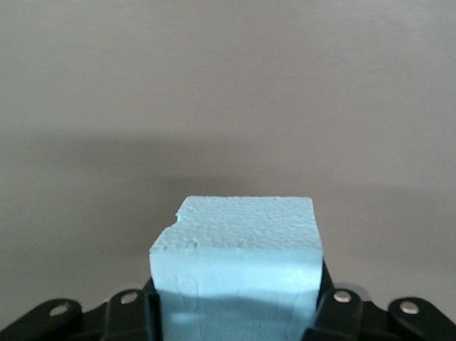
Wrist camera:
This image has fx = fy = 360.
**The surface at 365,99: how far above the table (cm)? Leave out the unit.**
0.0

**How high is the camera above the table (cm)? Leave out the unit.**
31.6

